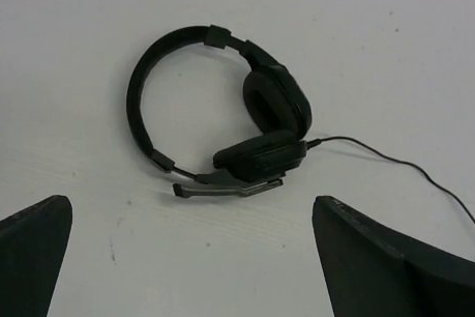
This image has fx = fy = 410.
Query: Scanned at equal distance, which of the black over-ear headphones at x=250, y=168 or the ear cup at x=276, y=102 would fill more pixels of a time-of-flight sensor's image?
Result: The black over-ear headphones
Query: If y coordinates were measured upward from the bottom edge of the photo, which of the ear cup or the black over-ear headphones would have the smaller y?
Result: The black over-ear headphones
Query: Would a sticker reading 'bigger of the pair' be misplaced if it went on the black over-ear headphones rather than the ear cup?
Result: No
